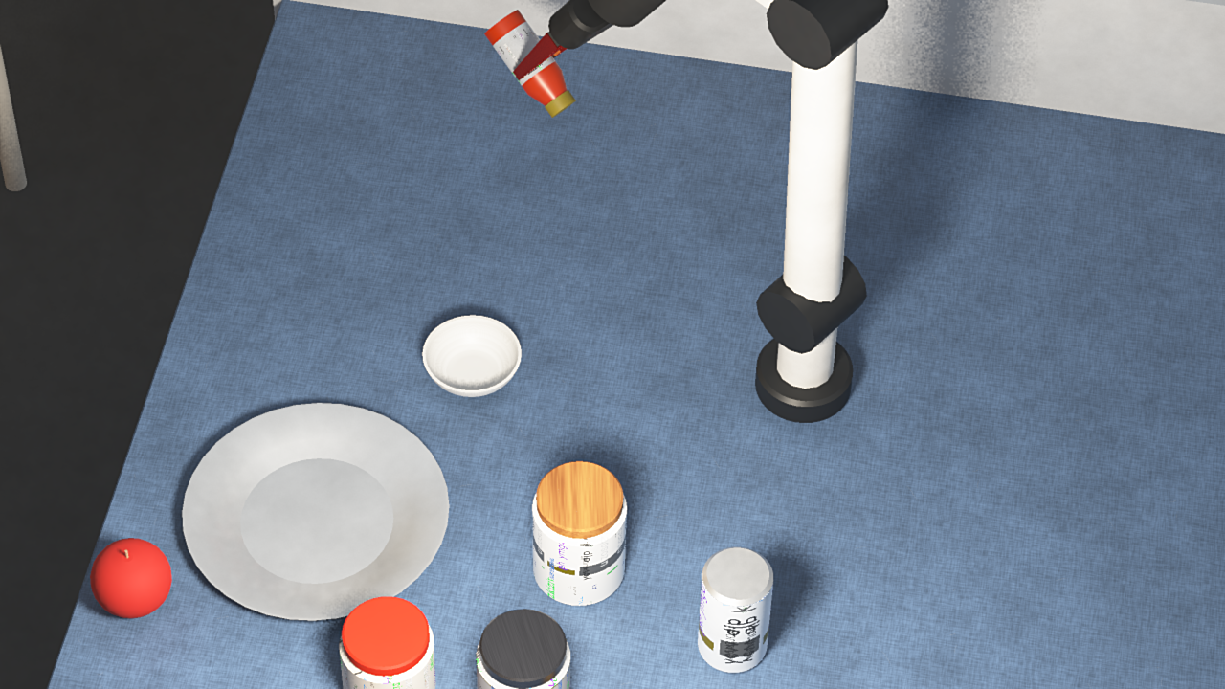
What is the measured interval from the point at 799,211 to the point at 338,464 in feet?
1.76

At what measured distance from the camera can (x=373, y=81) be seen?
353.9 cm

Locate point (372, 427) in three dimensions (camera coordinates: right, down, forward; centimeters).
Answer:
(-23.8, 8.2, 322.6)

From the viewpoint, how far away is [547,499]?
9.987 ft

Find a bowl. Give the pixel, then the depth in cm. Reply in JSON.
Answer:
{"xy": [472, 355], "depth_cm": 330.2}

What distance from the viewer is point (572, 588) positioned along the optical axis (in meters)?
3.09

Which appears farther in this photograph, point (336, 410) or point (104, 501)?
point (104, 501)

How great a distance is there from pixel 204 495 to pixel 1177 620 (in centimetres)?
95.0

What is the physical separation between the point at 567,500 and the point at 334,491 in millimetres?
276

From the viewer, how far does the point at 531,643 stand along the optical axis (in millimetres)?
2952

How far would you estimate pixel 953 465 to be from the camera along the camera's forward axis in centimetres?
323.1

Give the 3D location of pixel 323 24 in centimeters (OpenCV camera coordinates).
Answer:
(-31.9, -35.4, 359.2)

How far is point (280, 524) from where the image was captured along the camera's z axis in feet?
10.40

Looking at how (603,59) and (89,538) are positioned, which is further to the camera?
(89,538)

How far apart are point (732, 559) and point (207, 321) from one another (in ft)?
2.15

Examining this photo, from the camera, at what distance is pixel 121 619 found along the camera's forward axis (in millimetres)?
3103

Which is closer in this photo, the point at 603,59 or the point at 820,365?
the point at 820,365

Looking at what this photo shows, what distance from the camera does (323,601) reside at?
10.182ft
